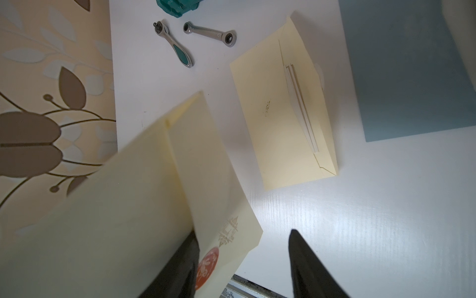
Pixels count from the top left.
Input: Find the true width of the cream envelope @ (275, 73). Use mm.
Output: 125
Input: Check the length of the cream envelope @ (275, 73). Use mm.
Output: 219
